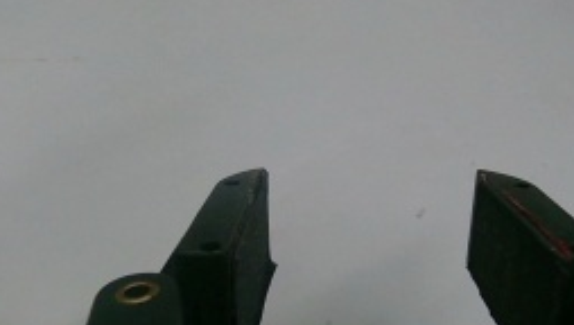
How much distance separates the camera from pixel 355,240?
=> Around 0.155 m
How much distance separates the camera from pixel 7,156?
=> Around 0.172 m
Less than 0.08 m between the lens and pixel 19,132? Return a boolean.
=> False
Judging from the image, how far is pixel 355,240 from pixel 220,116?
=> Around 0.075 m
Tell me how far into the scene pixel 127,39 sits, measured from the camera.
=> Around 0.227 m
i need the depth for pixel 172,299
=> Around 0.068 m
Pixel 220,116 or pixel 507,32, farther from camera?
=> Pixel 507,32
